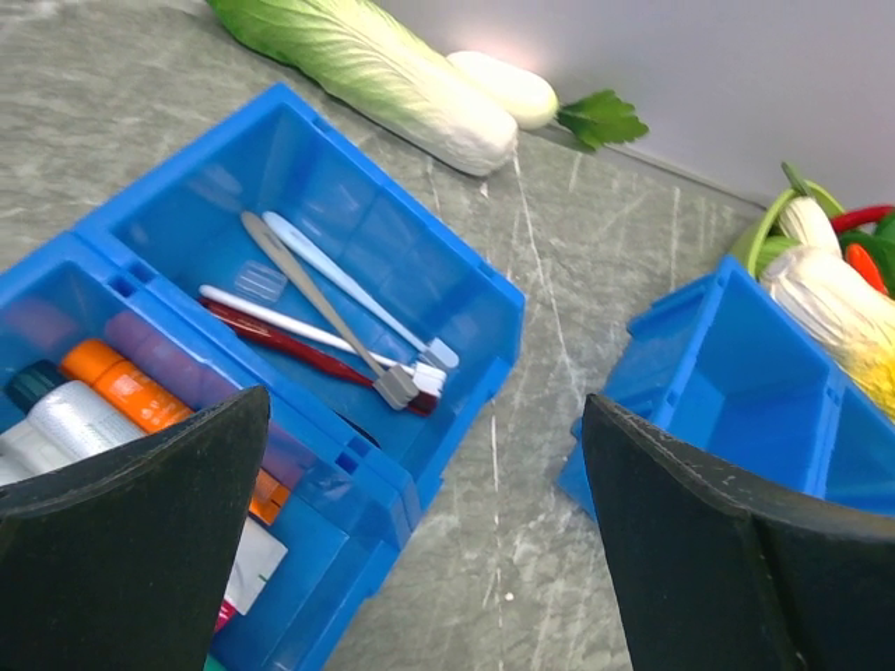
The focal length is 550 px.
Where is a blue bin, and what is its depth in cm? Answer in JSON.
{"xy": [119, 278], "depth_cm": 25.7}
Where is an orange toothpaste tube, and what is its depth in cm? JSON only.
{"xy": [137, 397], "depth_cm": 31.1}
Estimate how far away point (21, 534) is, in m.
0.06
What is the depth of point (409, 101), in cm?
45.2
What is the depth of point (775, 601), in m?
0.06
